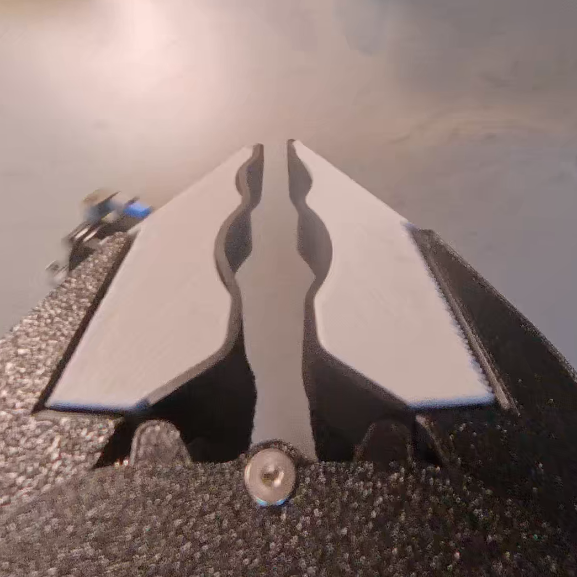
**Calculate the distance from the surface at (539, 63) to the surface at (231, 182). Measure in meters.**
0.160m

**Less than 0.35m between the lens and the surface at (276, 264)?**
yes

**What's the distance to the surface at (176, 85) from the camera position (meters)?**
0.203m

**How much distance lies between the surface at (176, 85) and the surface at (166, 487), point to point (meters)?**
0.197m

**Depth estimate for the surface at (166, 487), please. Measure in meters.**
0.057m

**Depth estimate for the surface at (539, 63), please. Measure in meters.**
0.179m

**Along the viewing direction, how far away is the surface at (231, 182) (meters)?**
0.110m

